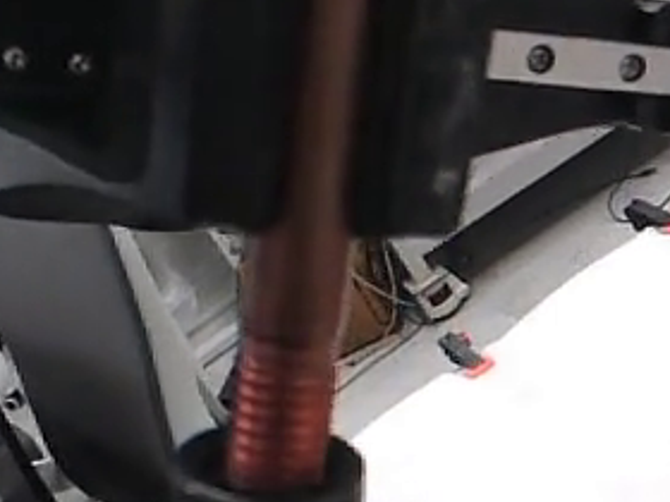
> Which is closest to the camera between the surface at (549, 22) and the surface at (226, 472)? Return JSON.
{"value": "surface at (226, 472)"}
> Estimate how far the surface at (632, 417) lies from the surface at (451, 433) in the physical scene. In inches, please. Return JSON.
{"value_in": 4.1}
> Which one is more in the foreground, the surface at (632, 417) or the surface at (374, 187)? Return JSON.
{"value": "surface at (374, 187)"}
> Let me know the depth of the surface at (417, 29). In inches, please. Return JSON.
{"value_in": 3.4}
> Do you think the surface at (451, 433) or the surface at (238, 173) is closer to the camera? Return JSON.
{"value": "surface at (238, 173)"}
